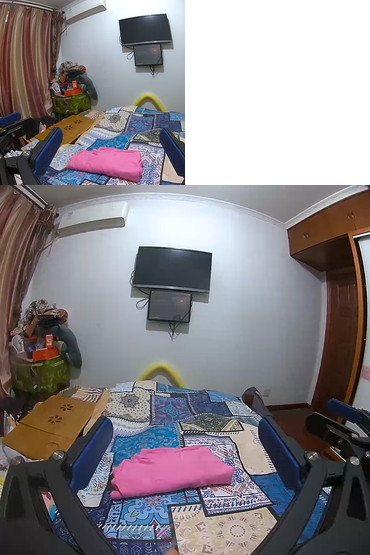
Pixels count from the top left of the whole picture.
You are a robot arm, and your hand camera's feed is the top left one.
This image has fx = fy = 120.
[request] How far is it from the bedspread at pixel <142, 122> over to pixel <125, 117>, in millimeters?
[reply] I get 150 mm.
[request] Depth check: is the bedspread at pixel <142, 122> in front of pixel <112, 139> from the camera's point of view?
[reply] nope
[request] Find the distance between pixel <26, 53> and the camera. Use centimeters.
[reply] It's roughly 163.5 cm from the lens.
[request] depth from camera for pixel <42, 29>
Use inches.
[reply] 75.2 in.
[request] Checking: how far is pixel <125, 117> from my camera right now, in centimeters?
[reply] Depth: 88.8 cm.
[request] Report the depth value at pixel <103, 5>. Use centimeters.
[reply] It's 154.5 cm away.
